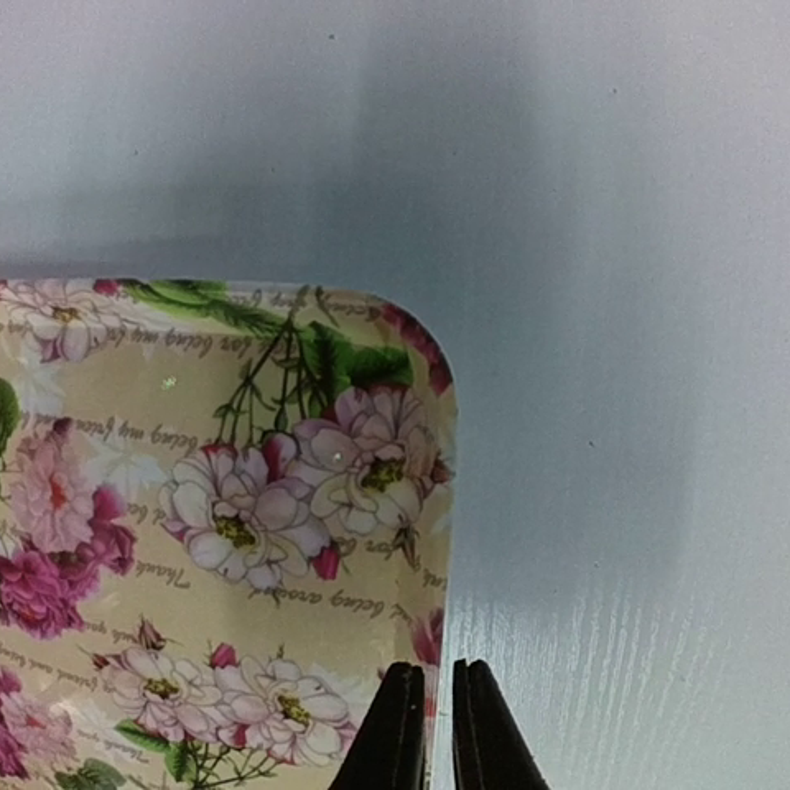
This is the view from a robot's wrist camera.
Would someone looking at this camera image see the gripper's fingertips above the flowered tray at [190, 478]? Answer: No.
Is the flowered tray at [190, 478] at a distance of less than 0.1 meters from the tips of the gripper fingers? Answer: Yes.
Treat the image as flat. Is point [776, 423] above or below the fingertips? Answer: Above.
